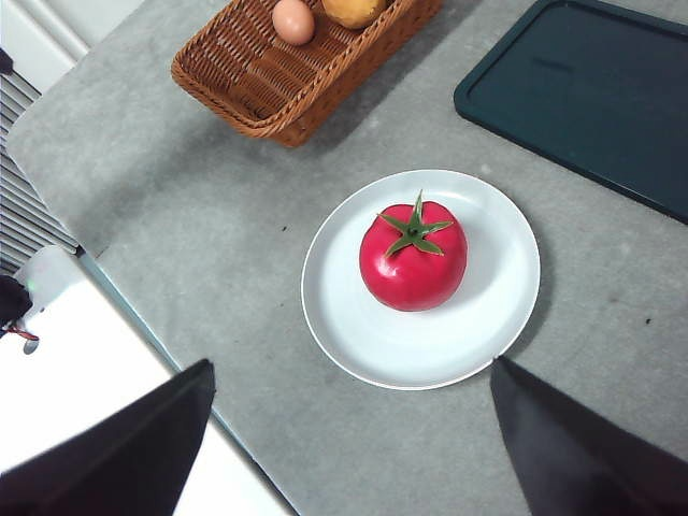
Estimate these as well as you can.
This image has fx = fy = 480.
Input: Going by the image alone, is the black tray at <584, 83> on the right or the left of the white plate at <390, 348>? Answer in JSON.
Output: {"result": "right"}
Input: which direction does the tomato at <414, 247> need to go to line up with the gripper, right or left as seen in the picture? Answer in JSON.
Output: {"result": "left"}
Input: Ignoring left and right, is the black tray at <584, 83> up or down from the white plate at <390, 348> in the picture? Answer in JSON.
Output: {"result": "up"}
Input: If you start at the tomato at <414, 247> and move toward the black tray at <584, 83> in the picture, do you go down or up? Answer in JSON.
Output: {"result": "up"}
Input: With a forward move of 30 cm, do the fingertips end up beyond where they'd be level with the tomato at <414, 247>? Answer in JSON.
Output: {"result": true}
